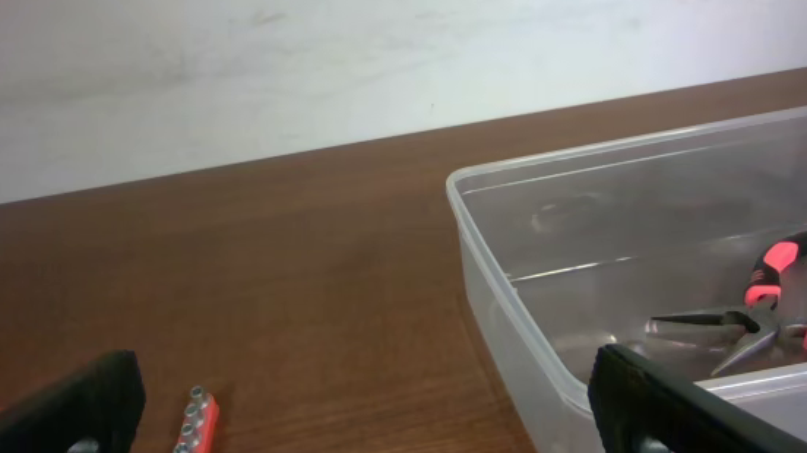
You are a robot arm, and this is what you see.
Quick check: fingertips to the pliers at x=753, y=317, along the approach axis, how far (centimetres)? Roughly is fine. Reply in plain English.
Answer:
15 centimeters or so.
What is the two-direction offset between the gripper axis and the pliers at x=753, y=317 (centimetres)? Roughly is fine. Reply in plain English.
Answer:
Move the gripper 23 centimeters right and 11 centimeters down.
